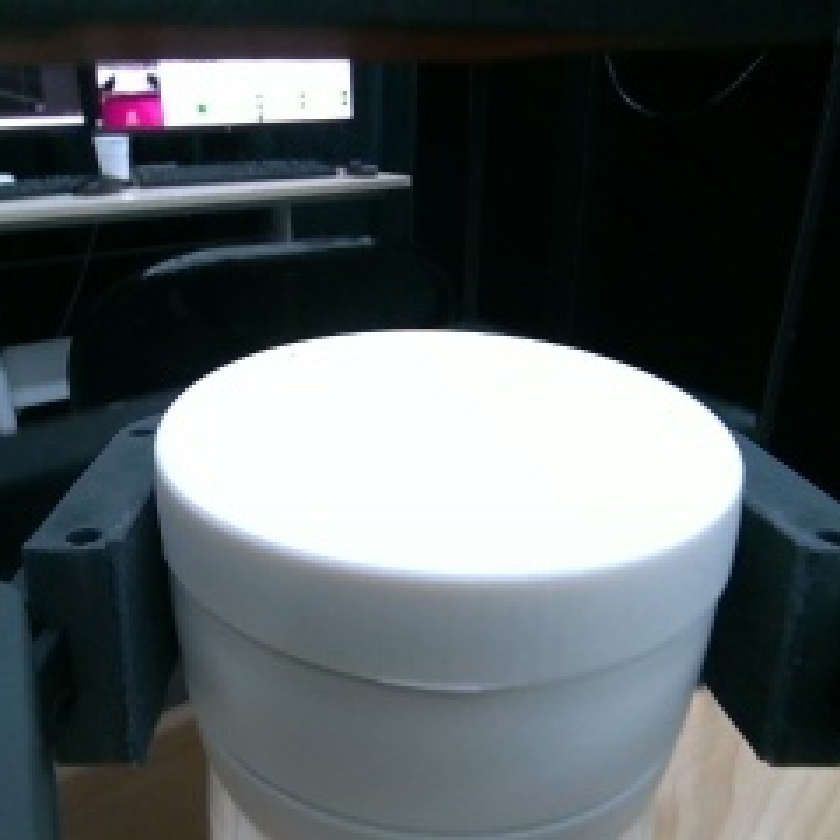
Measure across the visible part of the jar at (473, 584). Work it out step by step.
True size ≈ 5.0 cm
Opposite edges: (173, 584), (726, 584)
Size in the image = 726 - 173 = 553 px
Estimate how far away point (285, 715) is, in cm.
6.7
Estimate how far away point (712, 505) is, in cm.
6.5
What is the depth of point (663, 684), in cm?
6.8
